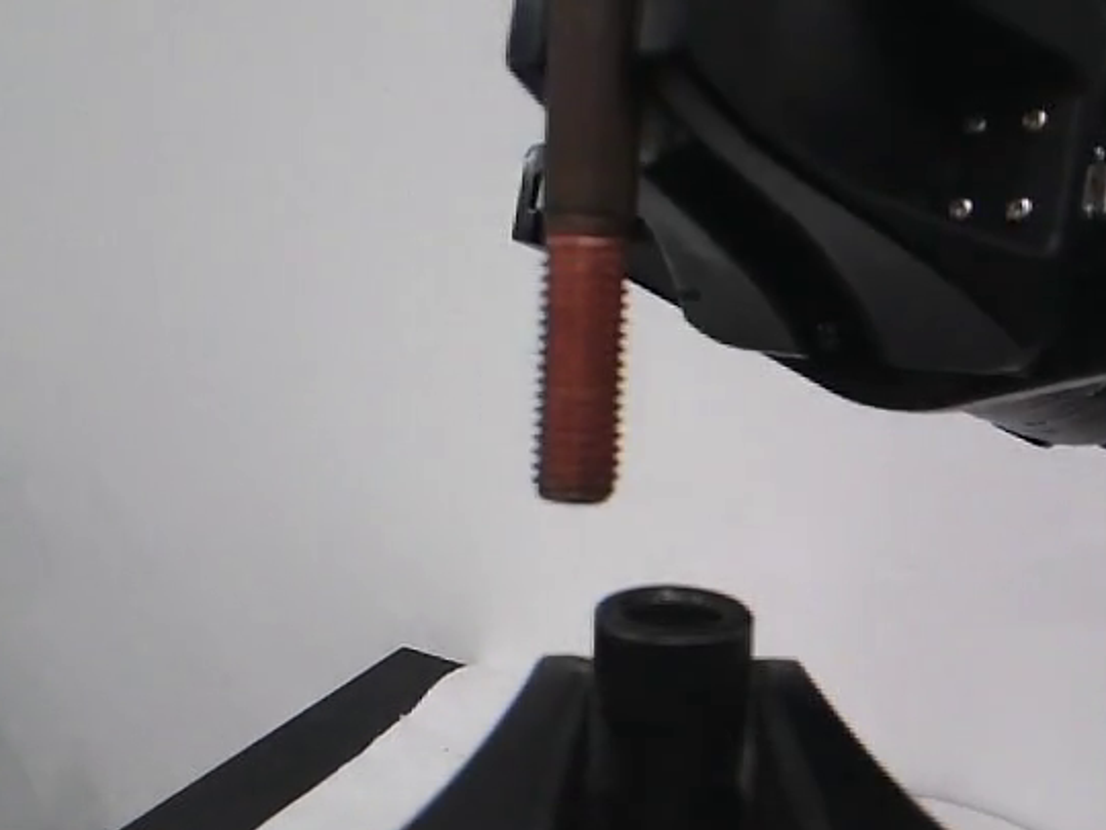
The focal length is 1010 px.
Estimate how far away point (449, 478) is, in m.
0.80
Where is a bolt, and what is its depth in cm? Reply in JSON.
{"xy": [576, 369], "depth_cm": 9.3}
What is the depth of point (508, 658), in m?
0.84
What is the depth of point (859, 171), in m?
0.11
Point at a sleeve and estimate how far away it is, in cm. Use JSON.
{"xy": [668, 818], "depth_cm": 10.1}
